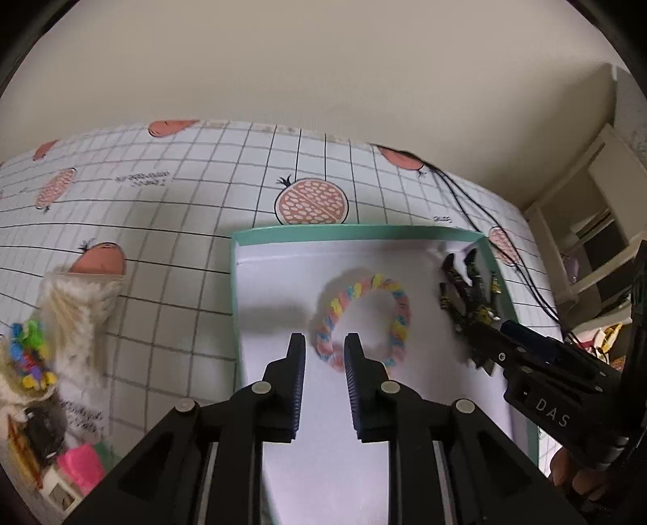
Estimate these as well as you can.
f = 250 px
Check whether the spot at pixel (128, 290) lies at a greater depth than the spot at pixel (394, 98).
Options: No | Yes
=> No
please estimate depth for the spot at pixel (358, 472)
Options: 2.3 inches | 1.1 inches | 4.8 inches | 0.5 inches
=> 4.8 inches
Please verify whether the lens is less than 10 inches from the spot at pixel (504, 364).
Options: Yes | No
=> Yes
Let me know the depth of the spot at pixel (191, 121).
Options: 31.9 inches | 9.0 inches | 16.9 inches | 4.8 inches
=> 9.0 inches
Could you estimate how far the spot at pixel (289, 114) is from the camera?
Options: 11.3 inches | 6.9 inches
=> 11.3 inches
